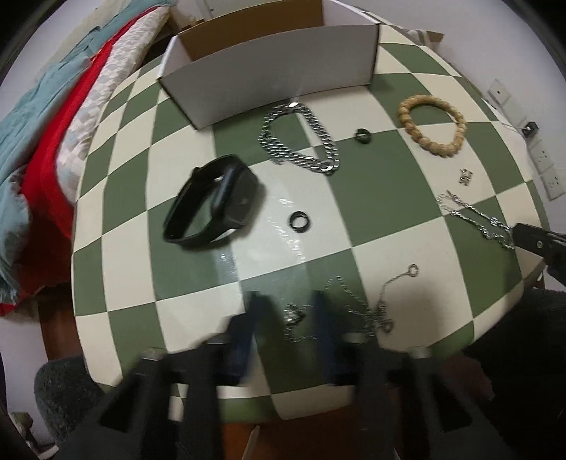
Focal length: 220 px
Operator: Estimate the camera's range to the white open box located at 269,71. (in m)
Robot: 0.135 meters
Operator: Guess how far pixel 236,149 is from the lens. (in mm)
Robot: 163 millimeters
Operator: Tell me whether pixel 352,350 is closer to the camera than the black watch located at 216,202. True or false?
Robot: true
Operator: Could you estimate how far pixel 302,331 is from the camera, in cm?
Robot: 12.6 centimeters
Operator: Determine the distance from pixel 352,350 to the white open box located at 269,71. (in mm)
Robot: 192 millimeters
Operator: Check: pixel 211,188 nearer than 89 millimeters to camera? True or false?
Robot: false
